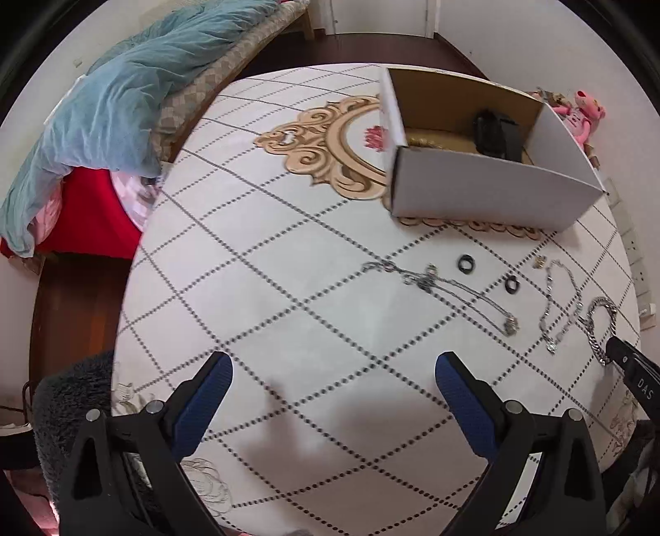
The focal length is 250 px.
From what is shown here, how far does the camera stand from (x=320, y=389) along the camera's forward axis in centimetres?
14.9

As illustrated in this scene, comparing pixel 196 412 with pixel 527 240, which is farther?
pixel 527 240

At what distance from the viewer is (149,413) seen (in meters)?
0.060

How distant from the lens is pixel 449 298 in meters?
0.160

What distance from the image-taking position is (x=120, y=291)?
739mm

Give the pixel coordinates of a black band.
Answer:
[495,132]

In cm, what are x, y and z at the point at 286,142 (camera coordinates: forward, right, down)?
(22.9, -4.7, -14.0)

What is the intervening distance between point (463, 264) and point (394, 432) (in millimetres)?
125

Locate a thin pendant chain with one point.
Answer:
(454,289)

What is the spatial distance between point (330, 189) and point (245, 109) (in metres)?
0.201

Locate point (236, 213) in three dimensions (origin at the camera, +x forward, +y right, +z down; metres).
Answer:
(0.202, -0.082, -0.057)

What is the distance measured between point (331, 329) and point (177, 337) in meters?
0.121

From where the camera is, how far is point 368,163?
20.7 cm

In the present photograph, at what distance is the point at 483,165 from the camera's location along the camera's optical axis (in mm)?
118

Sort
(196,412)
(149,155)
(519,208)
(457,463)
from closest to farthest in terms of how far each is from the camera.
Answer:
(196,412)
(457,463)
(519,208)
(149,155)

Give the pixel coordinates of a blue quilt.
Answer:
(124,103)

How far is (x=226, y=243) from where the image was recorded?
19.2cm

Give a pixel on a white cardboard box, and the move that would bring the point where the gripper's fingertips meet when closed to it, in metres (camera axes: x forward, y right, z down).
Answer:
(487, 194), offset (0.012, 0.106, -0.093)

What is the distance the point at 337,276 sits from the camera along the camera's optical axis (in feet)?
0.568

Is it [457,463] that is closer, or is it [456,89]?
[457,463]

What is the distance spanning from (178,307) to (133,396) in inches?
3.83
